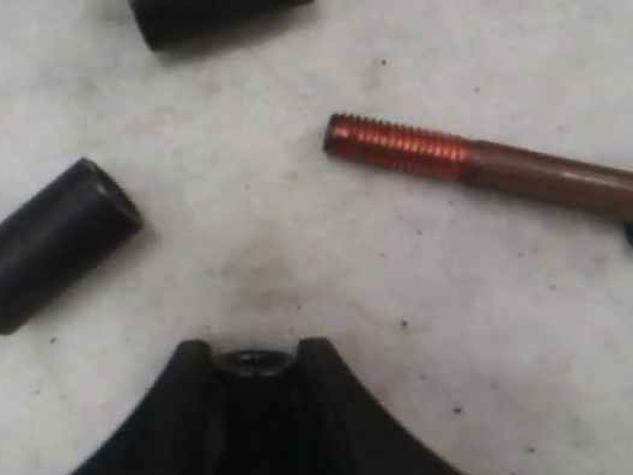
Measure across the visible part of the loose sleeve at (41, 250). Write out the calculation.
Real size ≈ 1.6 cm
Endpoints: (11, 213), (69, 285)
Apparent size = sqrt((69 - 11)^2 + (285 - 213)^2) = 92 px
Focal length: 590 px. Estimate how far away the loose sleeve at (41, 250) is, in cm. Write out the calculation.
Distance = focal length * real size / apparent size = 590 * 1.6 / 92 = 10.3 cm
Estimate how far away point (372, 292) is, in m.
0.110
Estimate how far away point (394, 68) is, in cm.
10.9
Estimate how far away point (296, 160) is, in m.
0.109
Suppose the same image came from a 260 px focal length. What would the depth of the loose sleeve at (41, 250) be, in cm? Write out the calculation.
Distance = focal length * real size / apparent size = 260 * 1.6 / 92 = 4.5 cm
